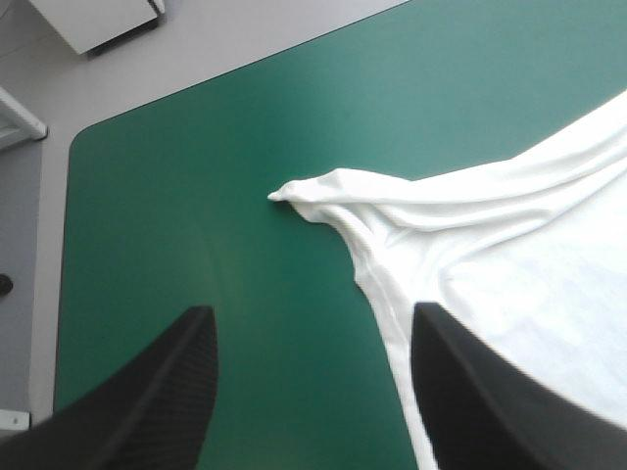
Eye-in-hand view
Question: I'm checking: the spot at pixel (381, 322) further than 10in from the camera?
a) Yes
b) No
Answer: a

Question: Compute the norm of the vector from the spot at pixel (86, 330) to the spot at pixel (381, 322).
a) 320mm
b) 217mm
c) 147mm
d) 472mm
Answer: a

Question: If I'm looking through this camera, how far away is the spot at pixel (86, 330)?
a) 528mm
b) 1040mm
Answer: a

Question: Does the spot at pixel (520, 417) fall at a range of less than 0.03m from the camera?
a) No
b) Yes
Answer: a

